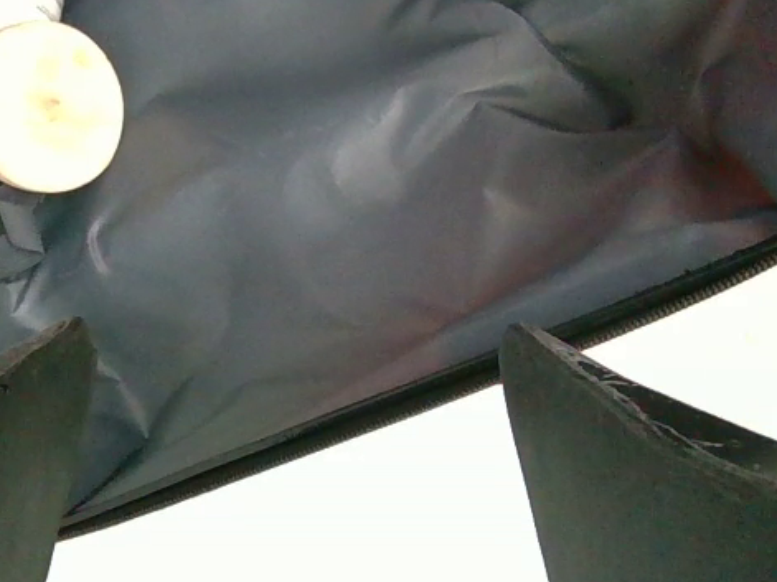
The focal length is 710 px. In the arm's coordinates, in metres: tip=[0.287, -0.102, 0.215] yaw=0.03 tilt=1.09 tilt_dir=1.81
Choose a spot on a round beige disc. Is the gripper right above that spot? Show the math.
Round beige disc: pixel (40, 107)
Where the gripper would land: (404, 353)
Error right in the image: about -0.198 m
Error up in the image: about 0.130 m
Image right, in the arm's axes = (cos(yaw), sin(yaw)) = (cos(0.03), sin(0.03)) = (1.000, 0.030)
Image up, in the arm's axes = (-sin(yaw), cos(yaw)) = (-0.030, 1.000)
Move = error right * image right + error up * image up = -0.198 * (1.000, 0.030) + 0.130 * (-0.030, 1.000) = (-0.202, 0.124) m
Goal = tip + move = (0.287, -0.102) + (-0.202, 0.124) = (0.085, 0.022) m
Distance to move = sqrt((-0.202)^2 + 0.124^2) = 0.237 m
Lined up (within 0.02 m)? 0.237 >= 0.02, so no
